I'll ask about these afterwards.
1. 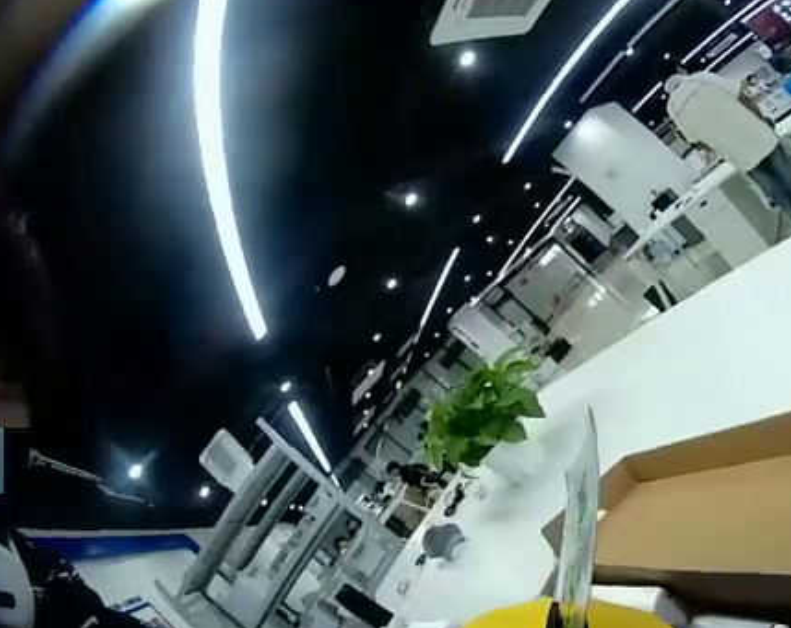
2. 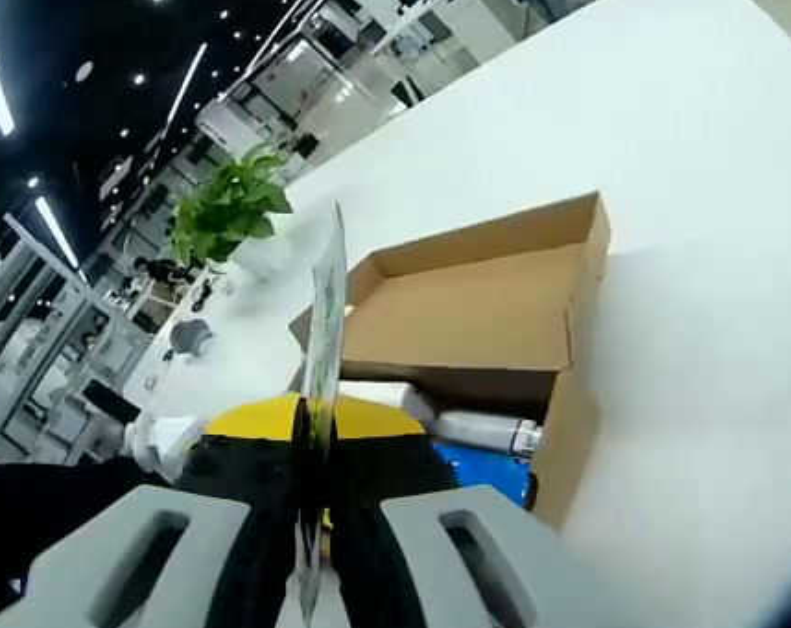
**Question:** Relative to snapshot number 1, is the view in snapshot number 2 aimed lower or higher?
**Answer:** lower

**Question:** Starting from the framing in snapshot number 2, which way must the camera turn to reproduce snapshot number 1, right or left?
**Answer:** left

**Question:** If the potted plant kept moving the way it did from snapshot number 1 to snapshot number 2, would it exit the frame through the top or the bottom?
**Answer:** the top

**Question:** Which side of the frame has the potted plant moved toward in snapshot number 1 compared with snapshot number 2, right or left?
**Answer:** right

